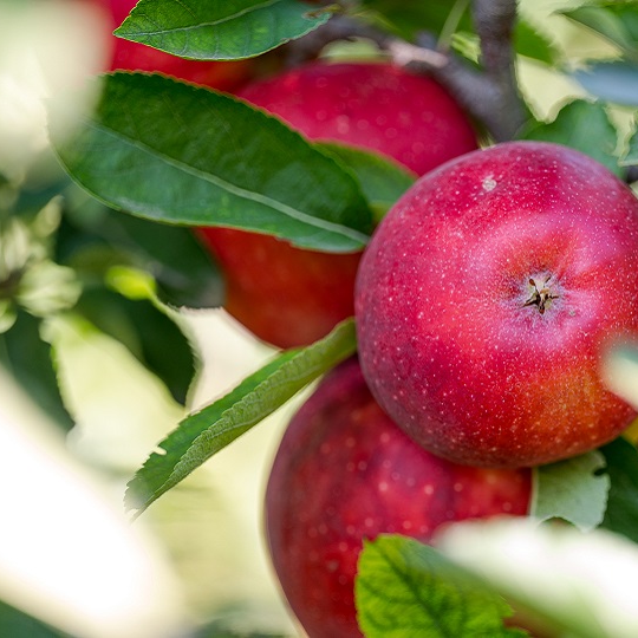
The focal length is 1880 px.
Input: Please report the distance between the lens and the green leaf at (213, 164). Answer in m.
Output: 0.435
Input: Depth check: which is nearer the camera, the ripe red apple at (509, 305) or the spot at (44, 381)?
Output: ripe red apple at (509, 305)
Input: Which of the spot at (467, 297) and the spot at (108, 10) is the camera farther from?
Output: spot at (108, 10)
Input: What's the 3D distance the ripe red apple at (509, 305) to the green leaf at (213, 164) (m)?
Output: 0.087
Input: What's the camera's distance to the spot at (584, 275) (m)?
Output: 0.391
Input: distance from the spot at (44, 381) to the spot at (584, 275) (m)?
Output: 0.178
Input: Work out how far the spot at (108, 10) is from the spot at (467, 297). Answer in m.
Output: 0.134
